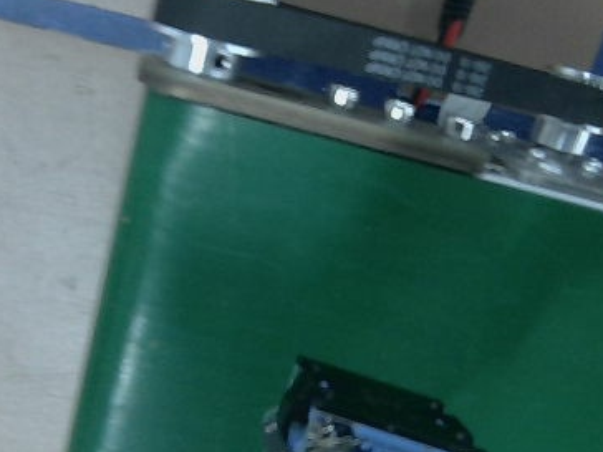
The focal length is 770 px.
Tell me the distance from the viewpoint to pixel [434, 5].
23.4 cm
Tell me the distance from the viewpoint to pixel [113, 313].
18.6 cm
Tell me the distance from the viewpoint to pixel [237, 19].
16.4 cm
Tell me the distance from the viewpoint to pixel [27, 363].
26.6 cm
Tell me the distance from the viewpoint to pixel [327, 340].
18.9 cm
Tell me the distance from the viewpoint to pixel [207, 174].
17.4 cm
